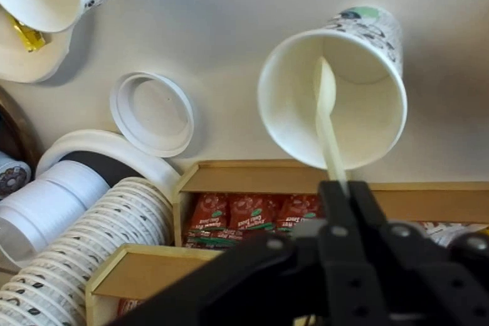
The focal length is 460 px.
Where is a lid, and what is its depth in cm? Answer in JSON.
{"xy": [151, 106], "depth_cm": 46.8}
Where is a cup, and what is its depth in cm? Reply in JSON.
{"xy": [357, 42], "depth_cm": 24.4}
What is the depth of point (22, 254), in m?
0.480
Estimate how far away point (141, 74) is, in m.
0.435
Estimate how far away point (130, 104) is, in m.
0.477
